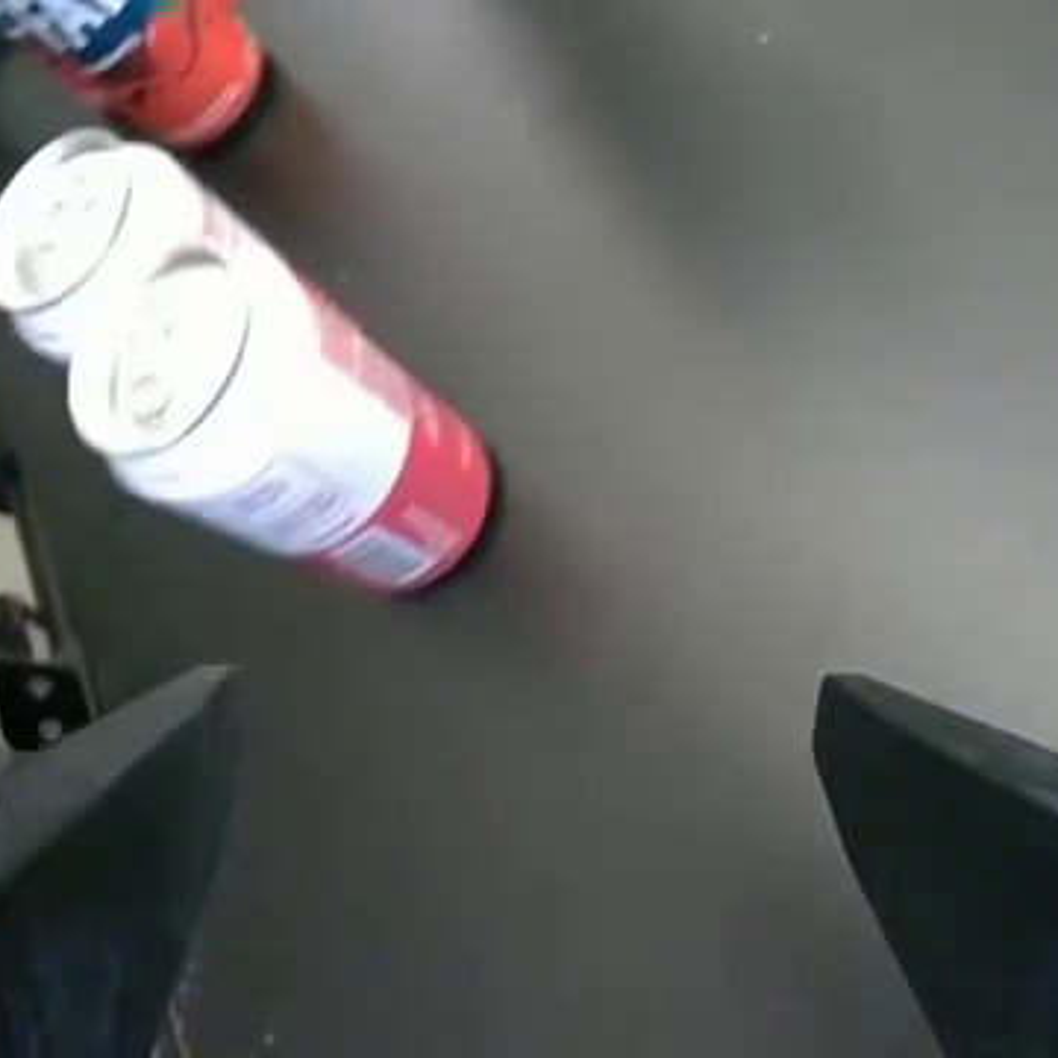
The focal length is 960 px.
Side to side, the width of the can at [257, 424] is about 2.6 inches.
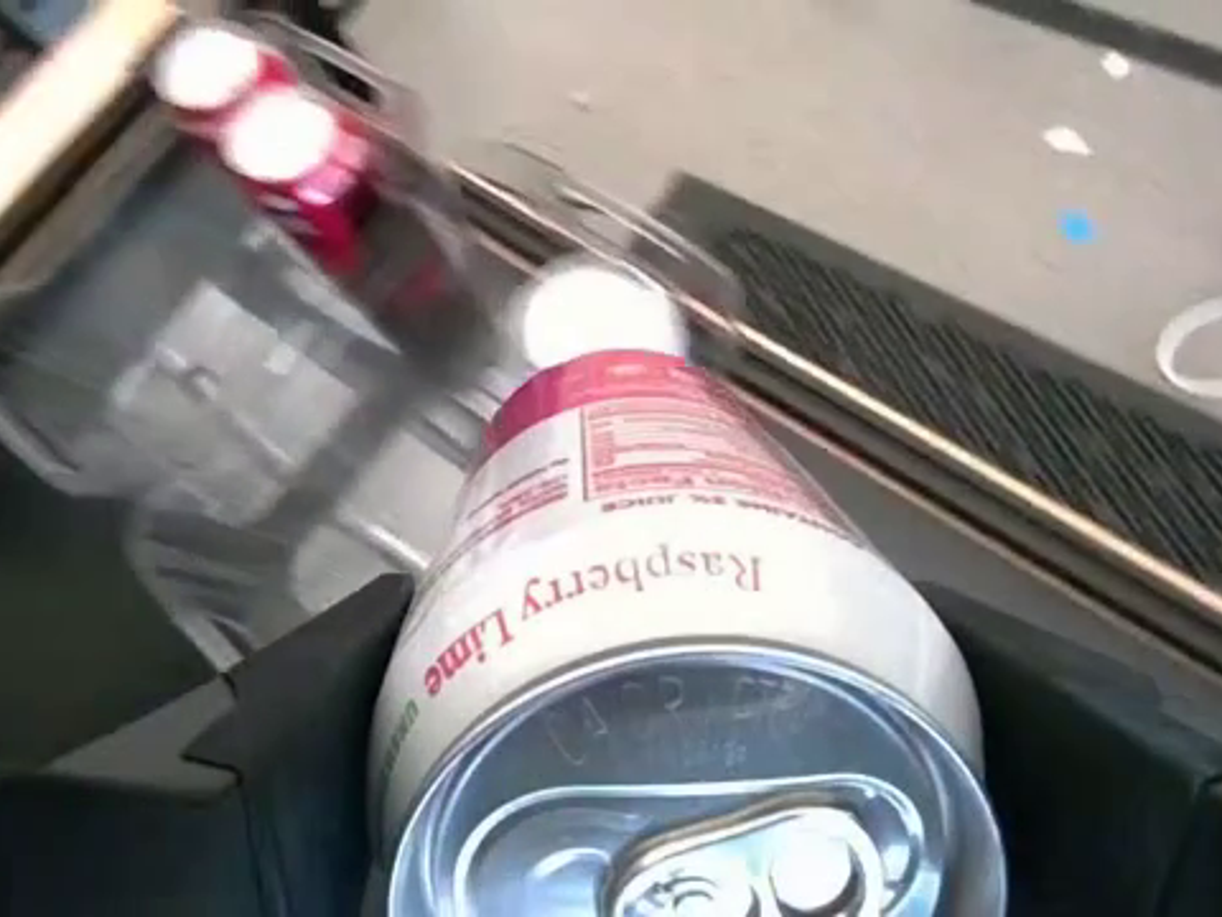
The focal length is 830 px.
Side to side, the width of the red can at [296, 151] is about 3.0 inches.
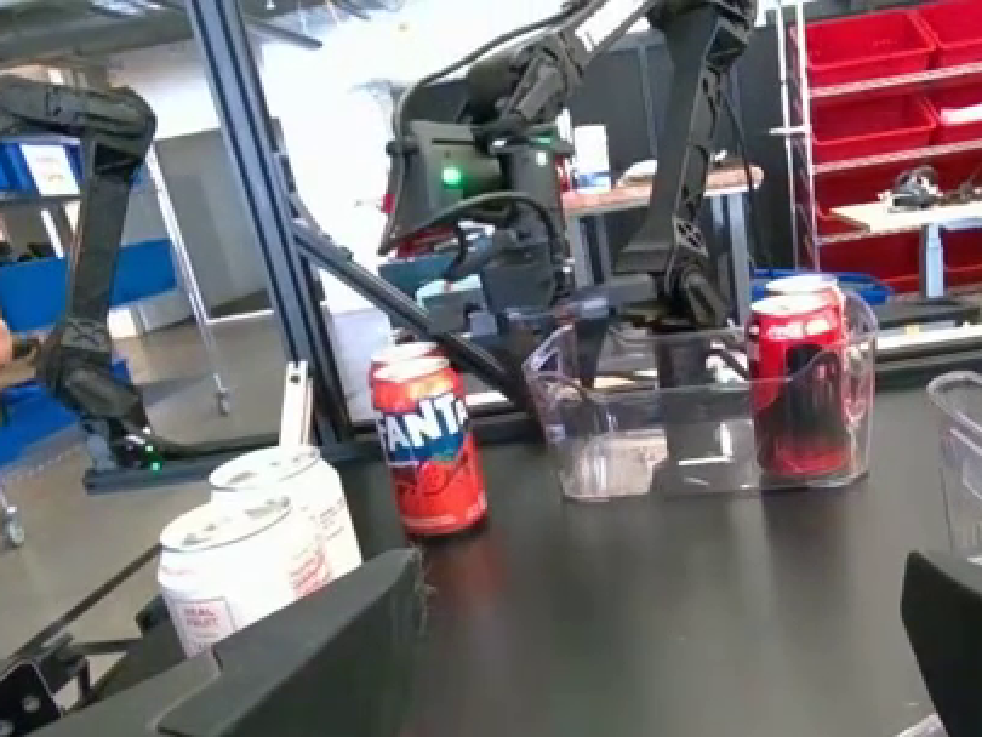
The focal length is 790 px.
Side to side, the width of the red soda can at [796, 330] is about 2.3 inches.
